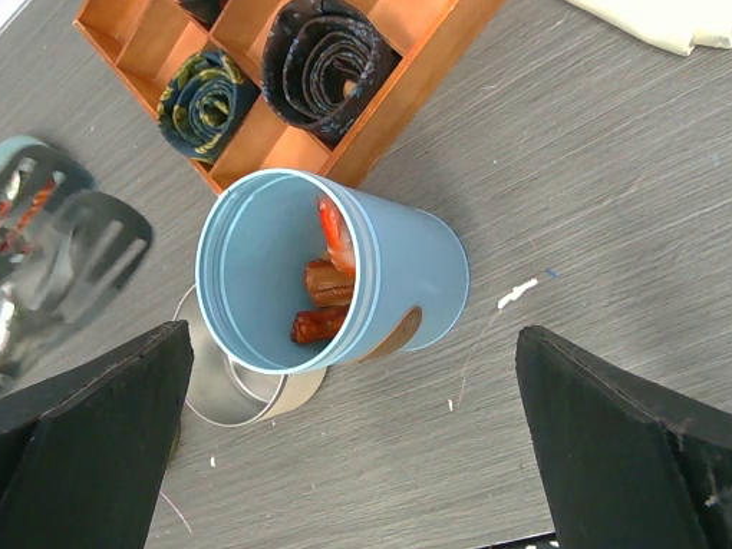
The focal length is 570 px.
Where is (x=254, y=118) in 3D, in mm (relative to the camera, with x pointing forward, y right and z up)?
(440, -87, 123)

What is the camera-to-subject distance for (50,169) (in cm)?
60.0

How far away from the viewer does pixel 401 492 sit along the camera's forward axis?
1.357ft

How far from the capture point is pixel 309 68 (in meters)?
0.414

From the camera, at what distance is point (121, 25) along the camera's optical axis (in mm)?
568

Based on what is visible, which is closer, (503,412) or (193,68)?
(503,412)

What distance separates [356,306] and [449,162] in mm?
179

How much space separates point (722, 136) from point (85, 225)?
578 mm

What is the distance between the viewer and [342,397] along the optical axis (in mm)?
440

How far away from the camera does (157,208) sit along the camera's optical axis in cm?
54.8

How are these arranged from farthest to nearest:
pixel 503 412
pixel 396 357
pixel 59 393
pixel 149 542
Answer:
pixel 149 542 > pixel 396 357 > pixel 503 412 > pixel 59 393

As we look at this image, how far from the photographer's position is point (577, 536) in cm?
10.8

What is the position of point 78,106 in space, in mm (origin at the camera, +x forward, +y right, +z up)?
(615, -319, 186)

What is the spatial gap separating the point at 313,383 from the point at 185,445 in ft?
0.546

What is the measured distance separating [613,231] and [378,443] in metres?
0.224

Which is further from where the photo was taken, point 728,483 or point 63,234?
point 63,234

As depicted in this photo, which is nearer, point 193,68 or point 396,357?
point 396,357

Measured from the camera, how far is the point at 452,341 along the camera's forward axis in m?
0.398

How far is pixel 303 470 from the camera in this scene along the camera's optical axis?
45.5cm

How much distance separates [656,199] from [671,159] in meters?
0.025

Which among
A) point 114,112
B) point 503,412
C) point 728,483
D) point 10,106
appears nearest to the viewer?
point 728,483

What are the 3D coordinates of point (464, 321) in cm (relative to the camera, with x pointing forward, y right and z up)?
(39.5, 6.8, -3.3)

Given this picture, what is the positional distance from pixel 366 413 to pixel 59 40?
0.556 metres
